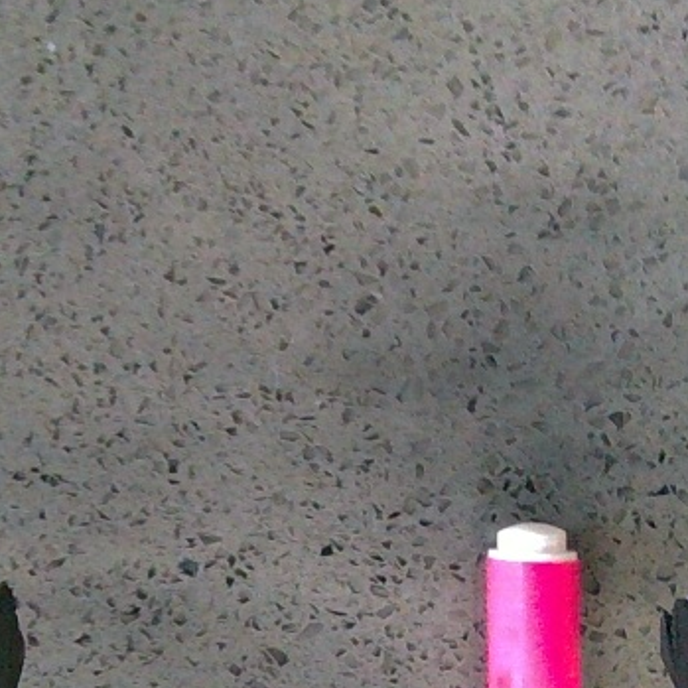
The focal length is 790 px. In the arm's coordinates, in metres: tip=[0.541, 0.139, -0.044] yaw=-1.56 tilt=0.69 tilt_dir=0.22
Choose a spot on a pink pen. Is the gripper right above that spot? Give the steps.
Pink pen: pixel (531, 568)
Spot straight below the gripper: (350, 592)
Gap right in the image ≈ 0.032 m
Gap up in the image ≈ 0.006 m
Image right, in the arm's axes = (cos(yaw), sin(yaw)) = (cos(-1.56), sin(-1.56)) = (0.011, -1.000)
Image up, in the arm's axes = (-sin(yaw), cos(yaw)) = (1.000, 0.011)
Move = gap right × image right + gap up × image up = 0.032 × (0.011, -1.000) + 0.006 × (1.000, 0.011) = (0.006, -0.032) m
New position = tip + move = (0.541, 0.139) + (0.006, -0.032) = (0.547, 0.107) m
Distance to move = √(0.006² + (-0.032)²) = 0.033 m
Lined up (within 0.02 m)? 0.033 ≥ 0.02, so no
